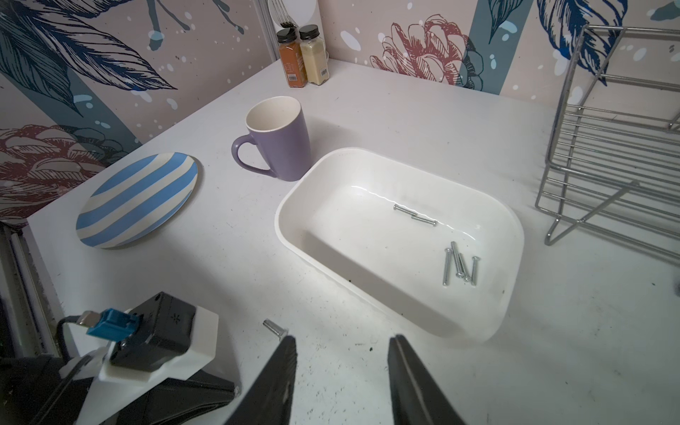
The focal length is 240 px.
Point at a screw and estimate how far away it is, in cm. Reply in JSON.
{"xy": [475, 259], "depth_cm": 28.0}
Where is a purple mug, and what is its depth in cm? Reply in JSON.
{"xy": [277, 109], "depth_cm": 36.4}
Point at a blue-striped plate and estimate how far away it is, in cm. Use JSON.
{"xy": [147, 191], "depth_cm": 42.5}
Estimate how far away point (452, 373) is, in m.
0.225
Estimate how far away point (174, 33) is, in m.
0.540
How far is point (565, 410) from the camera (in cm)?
20.1
